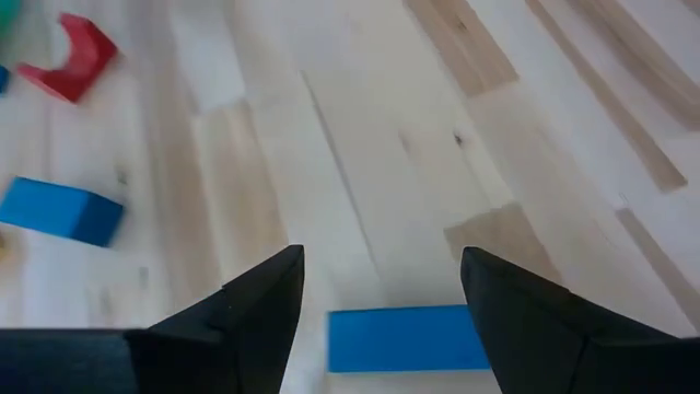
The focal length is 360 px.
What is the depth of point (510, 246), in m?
0.195
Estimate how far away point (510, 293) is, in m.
0.078
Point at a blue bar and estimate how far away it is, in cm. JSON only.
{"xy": [407, 338], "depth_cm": 17.4}
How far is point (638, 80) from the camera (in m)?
0.218
